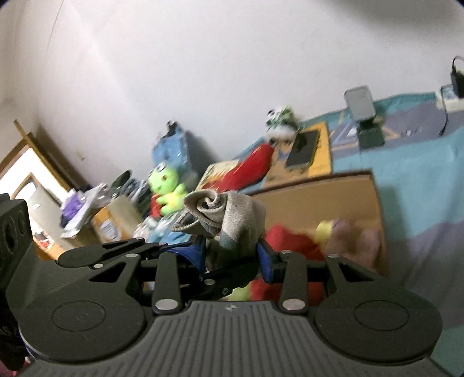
Which is farther away in this picture, the green frog plush at 163,181 or the cardboard box at 298,206? -> Farther: the green frog plush
Distance from the green frog plush at 163,181 to the cardboard box at 298,206? -> 0.500 m
Longest visible extent of the green frog plush at 163,181? -> About 0.176 m, I think.
